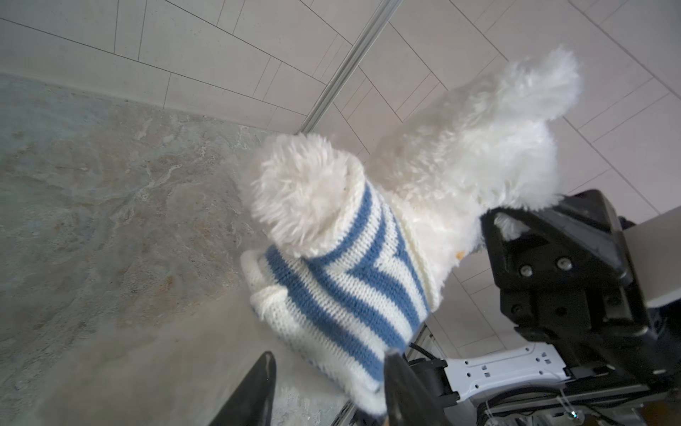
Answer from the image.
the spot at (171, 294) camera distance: 0.36 metres
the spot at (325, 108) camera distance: 0.85 metres
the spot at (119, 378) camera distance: 0.28 metres
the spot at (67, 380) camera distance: 0.26 metres
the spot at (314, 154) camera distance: 0.09 metres
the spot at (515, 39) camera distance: 0.55 metres
